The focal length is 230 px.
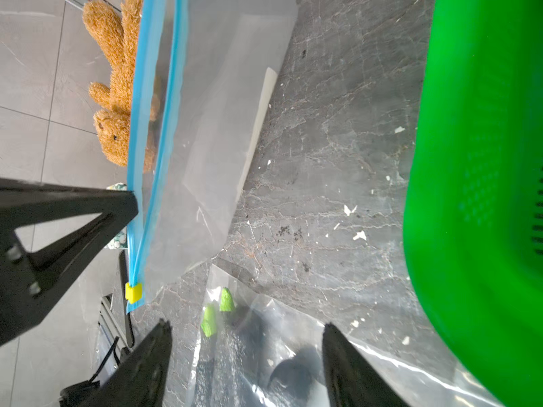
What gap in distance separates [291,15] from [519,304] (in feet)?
1.059

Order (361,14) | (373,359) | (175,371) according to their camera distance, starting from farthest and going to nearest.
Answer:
(361,14), (373,359), (175,371)

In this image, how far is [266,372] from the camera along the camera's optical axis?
0.852 ft

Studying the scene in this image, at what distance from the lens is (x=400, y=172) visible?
0.202 m

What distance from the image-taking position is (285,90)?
283 mm

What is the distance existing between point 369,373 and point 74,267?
149mm

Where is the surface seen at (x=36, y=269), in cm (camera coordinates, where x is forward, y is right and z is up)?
(10.5, -12.2, -3.2)

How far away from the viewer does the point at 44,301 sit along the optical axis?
0.348 ft

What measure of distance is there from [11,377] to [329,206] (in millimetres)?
854

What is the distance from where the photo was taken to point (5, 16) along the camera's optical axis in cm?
42.0

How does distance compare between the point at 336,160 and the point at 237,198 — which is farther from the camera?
the point at 237,198

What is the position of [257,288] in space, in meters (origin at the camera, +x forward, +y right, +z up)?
(0.283, -0.020, -0.099)

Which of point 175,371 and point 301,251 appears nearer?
point 175,371

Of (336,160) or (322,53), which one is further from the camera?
(322,53)

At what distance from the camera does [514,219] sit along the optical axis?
0.157m

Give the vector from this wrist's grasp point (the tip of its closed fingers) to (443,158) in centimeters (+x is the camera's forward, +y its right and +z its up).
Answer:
(1.0, 8.2, 6.9)

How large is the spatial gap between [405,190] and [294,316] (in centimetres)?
15.7

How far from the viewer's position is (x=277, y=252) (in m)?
0.268

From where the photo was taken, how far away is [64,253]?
0.116 metres

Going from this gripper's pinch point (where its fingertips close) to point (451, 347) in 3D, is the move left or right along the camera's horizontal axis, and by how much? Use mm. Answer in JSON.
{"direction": "right", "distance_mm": 81}

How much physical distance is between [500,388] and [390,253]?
4.46 inches

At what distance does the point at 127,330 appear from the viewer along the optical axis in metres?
0.491

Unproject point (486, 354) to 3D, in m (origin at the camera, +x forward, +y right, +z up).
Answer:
(0.095, 0.080, -0.053)

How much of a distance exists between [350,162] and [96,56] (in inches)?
27.44

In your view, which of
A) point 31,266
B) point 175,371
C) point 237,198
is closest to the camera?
point 175,371

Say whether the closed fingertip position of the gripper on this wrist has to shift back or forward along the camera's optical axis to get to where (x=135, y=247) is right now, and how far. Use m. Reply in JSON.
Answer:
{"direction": "forward", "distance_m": 0.058}

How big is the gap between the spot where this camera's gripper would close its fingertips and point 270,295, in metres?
0.181
